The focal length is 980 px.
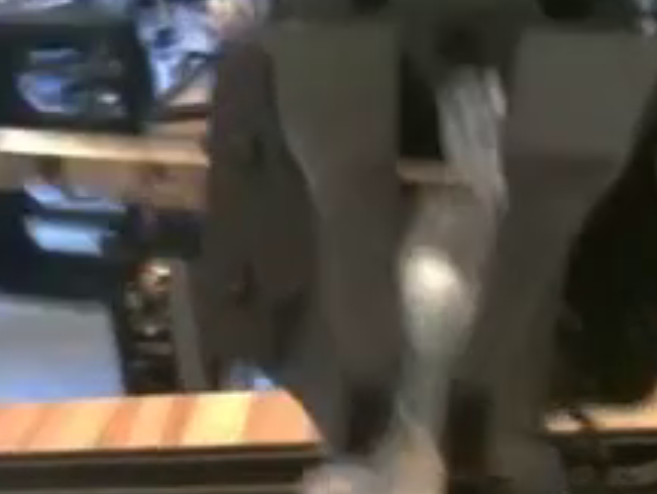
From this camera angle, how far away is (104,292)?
19.0 centimetres

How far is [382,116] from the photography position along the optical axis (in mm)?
144

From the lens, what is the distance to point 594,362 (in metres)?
0.16

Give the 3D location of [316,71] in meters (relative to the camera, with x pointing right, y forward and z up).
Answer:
(-0.002, 0.150, 0.026)

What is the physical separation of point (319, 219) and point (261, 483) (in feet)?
1.58

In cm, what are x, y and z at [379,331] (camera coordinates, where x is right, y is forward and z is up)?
(0.5, 10.9, -0.9)

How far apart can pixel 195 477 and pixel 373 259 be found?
1.668ft

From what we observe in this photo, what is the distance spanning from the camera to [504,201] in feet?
0.43

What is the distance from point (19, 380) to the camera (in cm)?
286.3

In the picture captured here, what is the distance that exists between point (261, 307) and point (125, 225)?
0.173 ft

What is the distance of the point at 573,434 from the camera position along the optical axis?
0.60 m

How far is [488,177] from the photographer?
138 millimetres

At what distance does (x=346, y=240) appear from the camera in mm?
124

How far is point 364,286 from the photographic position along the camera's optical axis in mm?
115

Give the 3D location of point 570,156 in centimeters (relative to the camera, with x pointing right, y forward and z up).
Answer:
(3.1, 13.8, 1.1)
